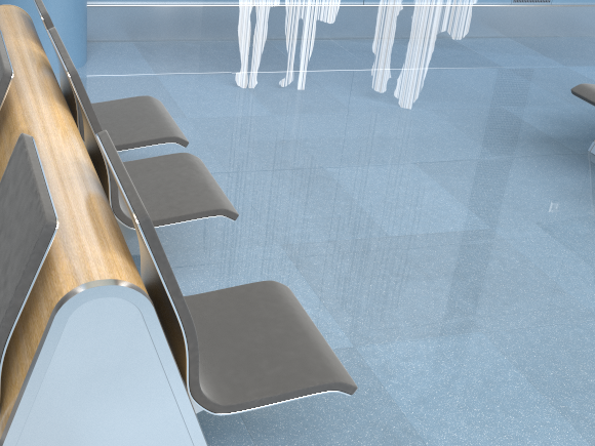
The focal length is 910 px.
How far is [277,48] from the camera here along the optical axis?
20.8 ft

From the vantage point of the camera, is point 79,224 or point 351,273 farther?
point 351,273

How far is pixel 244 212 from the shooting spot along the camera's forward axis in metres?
3.94

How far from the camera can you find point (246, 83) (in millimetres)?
5471

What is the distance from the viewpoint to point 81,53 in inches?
217

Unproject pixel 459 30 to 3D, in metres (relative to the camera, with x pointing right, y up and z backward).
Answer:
(0.89, 1.07, -5.16)

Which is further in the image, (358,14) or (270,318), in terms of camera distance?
(358,14)

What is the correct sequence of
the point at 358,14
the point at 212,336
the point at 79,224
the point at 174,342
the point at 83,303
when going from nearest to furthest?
1. the point at 83,303
2. the point at 79,224
3. the point at 174,342
4. the point at 212,336
5. the point at 358,14

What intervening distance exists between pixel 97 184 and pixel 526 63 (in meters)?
4.94

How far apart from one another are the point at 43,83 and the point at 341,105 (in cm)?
278

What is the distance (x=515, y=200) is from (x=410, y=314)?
128 cm

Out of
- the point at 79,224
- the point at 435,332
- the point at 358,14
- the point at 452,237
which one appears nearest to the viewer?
the point at 79,224

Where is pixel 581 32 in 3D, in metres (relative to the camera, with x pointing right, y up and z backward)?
(2.23, 1.51, -7.47)

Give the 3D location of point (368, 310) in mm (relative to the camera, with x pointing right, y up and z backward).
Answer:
(256, -316, -3329)

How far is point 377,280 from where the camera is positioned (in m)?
3.54

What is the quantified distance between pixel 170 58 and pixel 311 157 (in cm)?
172

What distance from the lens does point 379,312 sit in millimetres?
3326

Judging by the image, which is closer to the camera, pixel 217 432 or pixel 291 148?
pixel 217 432

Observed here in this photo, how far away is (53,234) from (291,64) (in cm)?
386

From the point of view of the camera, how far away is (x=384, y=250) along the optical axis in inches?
148

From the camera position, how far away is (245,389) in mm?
2181

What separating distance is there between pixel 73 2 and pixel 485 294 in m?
3.11

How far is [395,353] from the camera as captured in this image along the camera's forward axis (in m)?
3.10
